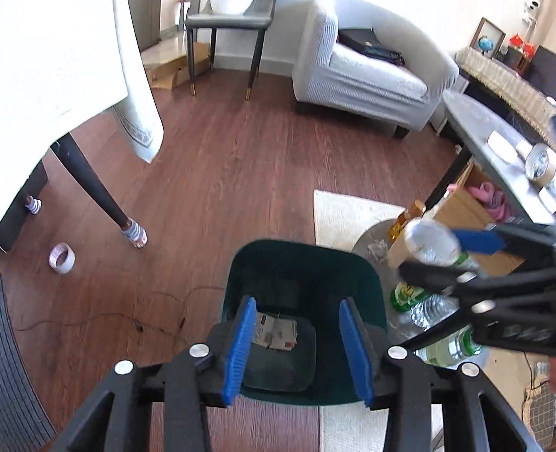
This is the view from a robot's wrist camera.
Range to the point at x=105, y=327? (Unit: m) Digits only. 0.482
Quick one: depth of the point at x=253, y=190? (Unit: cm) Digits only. 81.1
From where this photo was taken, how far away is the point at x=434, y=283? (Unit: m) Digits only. 0.115
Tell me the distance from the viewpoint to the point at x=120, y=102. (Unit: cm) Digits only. 31.6
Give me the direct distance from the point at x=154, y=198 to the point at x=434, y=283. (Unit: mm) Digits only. 788
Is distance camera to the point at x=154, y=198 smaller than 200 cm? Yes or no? yes
